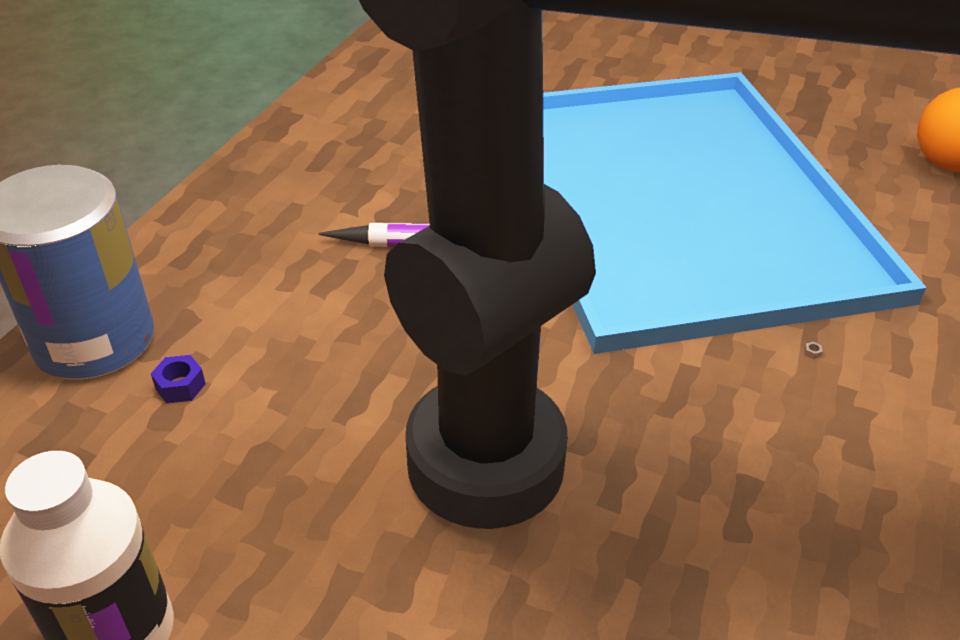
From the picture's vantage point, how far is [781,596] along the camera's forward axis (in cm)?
48.2

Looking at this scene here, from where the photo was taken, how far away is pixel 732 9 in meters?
0.341

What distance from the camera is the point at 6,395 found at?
22.69 inches

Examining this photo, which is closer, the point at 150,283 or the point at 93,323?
the point at 93,323

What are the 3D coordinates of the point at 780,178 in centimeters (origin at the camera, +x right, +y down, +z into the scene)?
(23.2, -10.9, 74.9)

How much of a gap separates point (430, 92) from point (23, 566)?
25.0 cm

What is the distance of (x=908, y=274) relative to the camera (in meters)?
0.645

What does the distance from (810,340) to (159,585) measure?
1.352 ft

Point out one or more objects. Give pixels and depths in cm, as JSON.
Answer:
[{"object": "tray", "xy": [708, 216], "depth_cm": 71.1}, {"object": "nut", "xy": [175, 371], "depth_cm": 58.4}]

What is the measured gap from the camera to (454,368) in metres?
0.437

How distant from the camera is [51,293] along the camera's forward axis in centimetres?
53.6

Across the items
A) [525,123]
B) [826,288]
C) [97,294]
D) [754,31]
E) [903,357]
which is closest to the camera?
[754,31]

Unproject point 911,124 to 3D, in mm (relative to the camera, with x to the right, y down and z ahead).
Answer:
(362, -164, 816)

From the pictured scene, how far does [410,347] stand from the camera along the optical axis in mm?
610

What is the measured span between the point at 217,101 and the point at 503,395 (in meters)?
1.771

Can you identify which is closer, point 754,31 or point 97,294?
point 754,31

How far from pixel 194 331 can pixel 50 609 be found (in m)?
0.244

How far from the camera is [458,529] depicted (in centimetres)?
50.9
